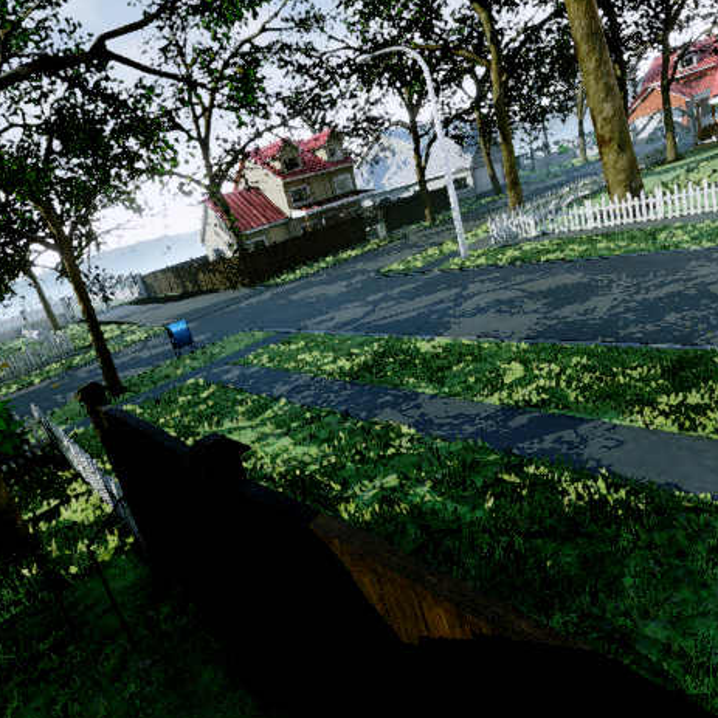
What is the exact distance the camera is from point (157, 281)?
44.9 meters

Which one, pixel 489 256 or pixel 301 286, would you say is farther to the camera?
pixel 301 286

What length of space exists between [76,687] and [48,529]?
3461 millimetres

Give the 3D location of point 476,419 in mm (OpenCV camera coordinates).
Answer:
(1797, 923, 7962)

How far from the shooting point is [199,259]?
169 feet

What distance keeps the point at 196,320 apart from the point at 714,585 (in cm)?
2436

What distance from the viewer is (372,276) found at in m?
23.5

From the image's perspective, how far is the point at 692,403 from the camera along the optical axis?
7029 millimetres

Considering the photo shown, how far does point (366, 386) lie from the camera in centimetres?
1037

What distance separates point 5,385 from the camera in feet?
71.0

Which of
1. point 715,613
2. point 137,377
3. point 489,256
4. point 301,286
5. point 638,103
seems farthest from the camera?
point 638,103

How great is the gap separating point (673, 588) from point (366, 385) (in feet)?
21.8

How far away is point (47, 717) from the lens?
440 centimetres

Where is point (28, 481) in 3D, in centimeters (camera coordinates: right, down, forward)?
(-672, 248, 958)

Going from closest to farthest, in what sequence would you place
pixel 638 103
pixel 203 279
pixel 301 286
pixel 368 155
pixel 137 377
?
pixel 137 377 → pixel 301 286 → pixel 203 279 → pixel 368 155 → pixel 638 103

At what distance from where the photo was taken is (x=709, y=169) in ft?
83.6

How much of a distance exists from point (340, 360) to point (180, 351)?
9400mm

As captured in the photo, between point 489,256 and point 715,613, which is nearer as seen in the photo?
point 715,613

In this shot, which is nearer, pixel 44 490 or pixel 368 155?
pixel 44 490

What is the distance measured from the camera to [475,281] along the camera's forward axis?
17225 mm

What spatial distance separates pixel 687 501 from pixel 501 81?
90.0 feet

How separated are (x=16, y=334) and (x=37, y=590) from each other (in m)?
43.6

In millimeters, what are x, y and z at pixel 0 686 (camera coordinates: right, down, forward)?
(-3630, 3305, 4813)
